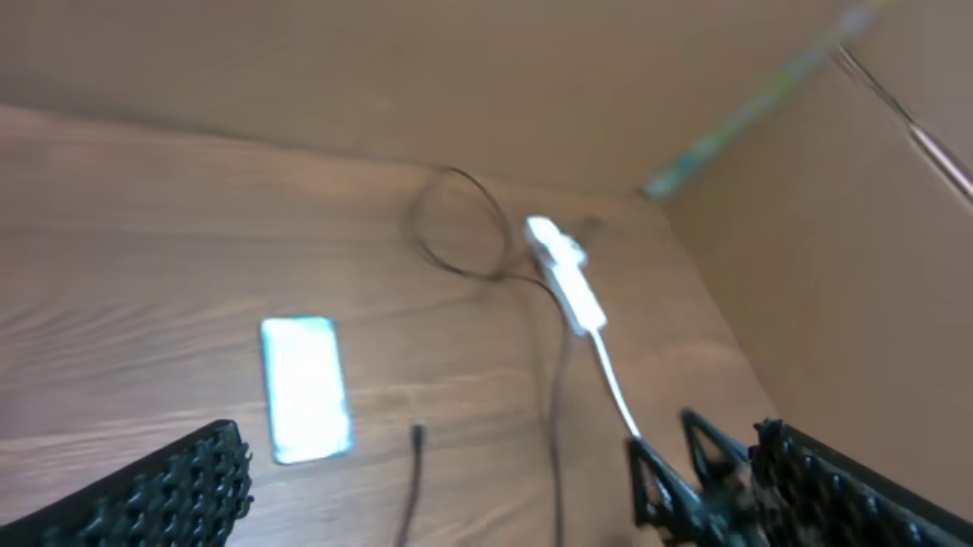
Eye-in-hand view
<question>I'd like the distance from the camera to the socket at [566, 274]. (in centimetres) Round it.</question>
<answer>Looks like 82 centimetres.</answer>
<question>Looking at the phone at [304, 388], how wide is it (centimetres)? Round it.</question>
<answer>My estimate is 8 centimetres.</answer>
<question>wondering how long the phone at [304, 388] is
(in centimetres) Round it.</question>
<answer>16 centimetres or so.</answer>
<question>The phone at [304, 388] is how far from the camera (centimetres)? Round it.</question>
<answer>Maybe 53 centimetres.</answer>
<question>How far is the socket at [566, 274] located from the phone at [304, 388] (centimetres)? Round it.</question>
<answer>That's roughly 45 centimetres.</answer>
